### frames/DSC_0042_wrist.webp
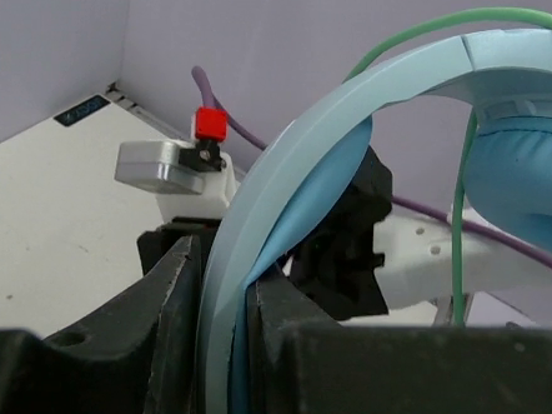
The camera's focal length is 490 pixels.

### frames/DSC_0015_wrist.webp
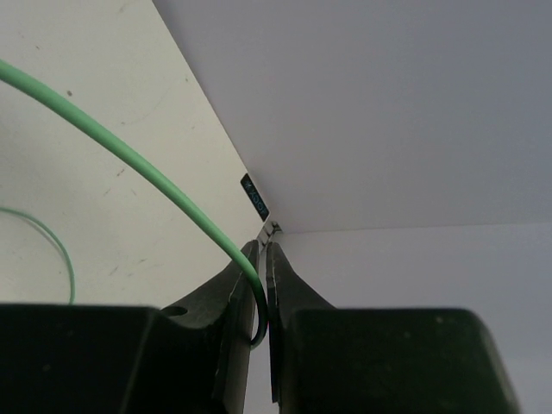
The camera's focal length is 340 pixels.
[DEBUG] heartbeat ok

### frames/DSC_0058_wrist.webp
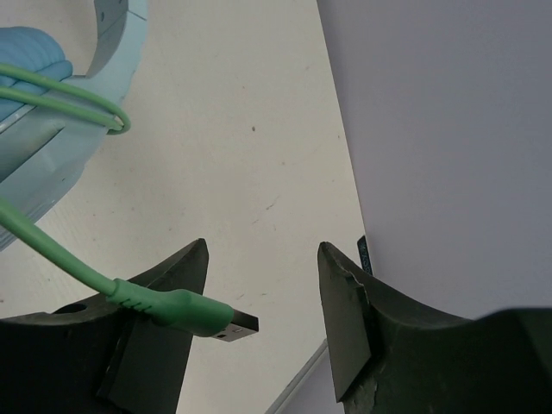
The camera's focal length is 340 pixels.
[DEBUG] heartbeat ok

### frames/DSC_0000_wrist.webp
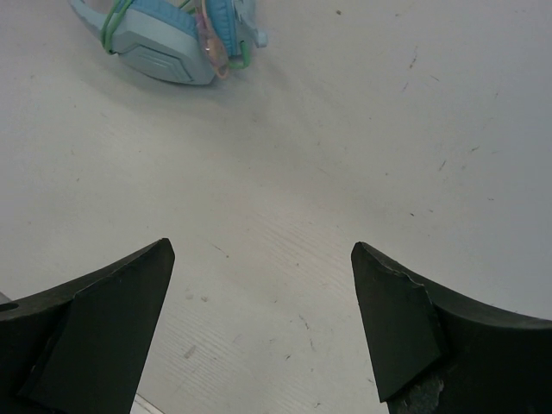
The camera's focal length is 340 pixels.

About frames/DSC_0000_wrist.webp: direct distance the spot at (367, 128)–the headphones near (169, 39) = 0.23 metres
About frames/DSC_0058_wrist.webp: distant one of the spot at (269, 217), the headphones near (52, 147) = The spot at (269, 217)
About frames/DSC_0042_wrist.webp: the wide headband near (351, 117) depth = 0.11 metres
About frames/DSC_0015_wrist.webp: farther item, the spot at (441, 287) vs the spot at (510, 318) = The spot at (441, 287)
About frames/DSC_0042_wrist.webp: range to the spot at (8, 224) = 0.64 metres
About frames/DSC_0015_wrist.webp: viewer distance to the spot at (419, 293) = 0.53 metres
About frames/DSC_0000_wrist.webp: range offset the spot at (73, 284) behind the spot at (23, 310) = 0.02 metres
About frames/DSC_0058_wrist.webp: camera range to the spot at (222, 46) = 0.42 metres
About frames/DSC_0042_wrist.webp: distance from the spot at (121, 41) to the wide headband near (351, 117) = 0.86 metres
